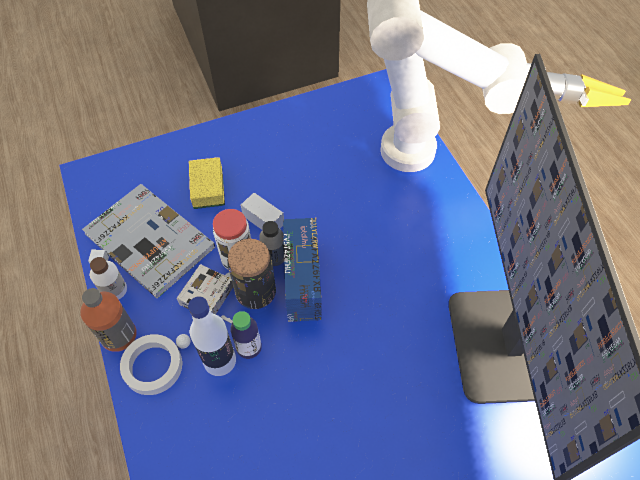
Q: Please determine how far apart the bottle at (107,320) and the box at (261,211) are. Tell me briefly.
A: Looks like 37.7 cm.
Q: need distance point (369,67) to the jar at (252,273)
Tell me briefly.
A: Looks like 179.5 cm.
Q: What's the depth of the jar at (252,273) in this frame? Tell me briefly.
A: Estimated at 107.0 cm.
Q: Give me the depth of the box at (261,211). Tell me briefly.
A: Approximately 125.8 cm.
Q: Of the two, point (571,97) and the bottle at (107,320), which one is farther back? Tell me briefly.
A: Point (571,97) lies farther out.
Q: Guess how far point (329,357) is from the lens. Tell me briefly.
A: Somewhere near 113.4 cm.
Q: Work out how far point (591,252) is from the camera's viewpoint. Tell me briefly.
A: It's about 75.0 cm away.
